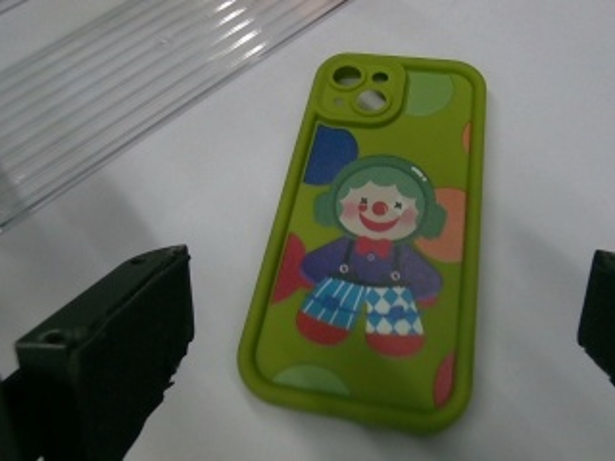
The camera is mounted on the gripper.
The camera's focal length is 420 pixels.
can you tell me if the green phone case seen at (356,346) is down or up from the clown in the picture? Down
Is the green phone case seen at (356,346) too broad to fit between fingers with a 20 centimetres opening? Nope
